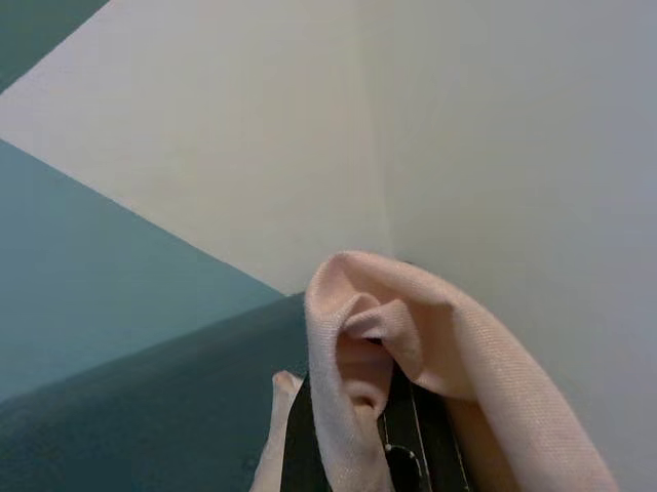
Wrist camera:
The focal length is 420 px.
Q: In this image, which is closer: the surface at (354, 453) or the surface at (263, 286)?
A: The surface at (354, 453)
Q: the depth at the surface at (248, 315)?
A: Roughly 77 centimeters
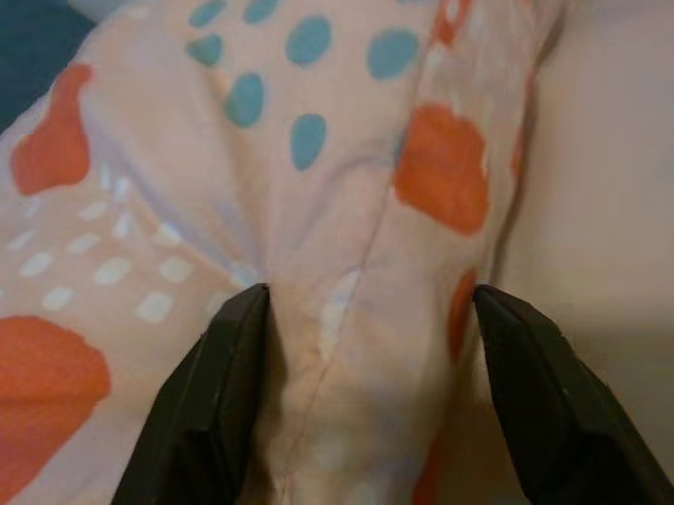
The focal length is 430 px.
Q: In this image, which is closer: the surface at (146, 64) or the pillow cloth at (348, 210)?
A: The pillow cloth at (348, 210)
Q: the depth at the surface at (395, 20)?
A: Roughly 10 centimeters
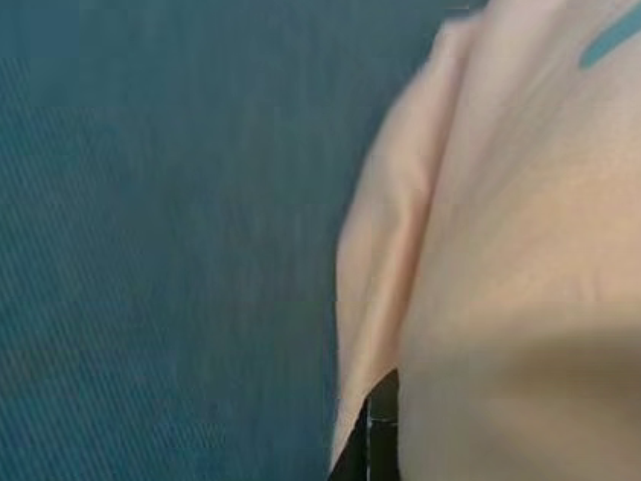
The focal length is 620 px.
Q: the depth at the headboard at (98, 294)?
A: Roughly 12 centimeters
